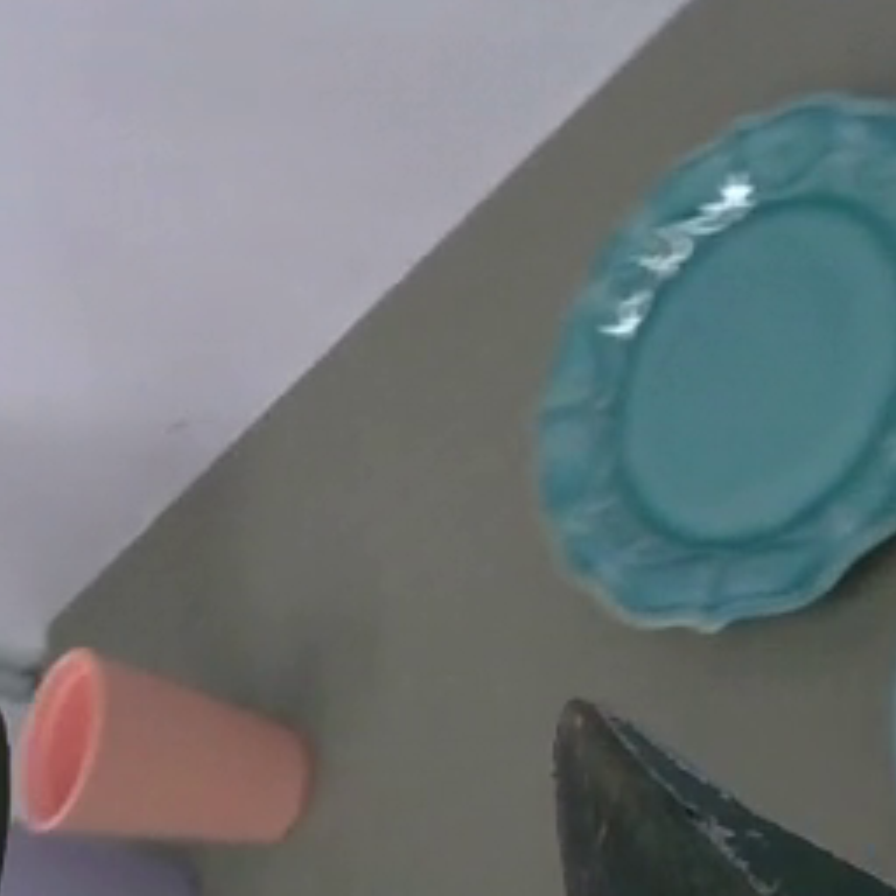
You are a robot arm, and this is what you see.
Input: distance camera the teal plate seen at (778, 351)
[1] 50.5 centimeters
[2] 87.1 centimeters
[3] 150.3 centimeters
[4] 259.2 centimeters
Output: 1
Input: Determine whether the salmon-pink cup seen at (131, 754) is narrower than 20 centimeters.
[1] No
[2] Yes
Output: 2
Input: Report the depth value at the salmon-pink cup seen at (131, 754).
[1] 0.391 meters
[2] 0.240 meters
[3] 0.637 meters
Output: 3
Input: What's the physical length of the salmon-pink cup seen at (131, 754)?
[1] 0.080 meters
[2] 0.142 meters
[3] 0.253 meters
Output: 2
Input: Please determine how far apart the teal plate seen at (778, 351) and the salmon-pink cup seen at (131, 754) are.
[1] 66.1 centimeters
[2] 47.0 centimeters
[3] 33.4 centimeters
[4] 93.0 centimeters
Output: 3
